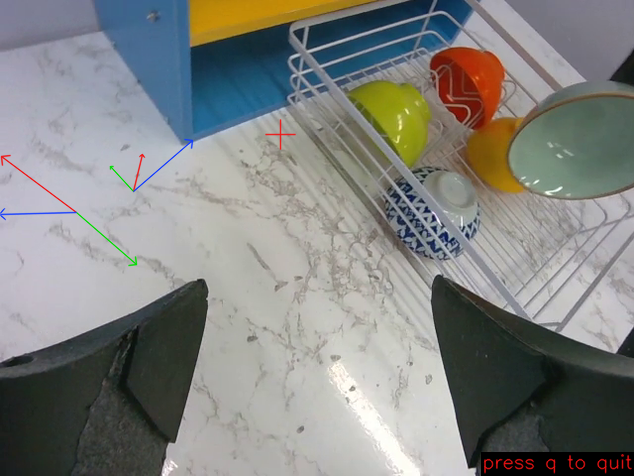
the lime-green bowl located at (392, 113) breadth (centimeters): 8.8
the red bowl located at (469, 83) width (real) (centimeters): 9.0
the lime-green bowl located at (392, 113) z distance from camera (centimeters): 39.6
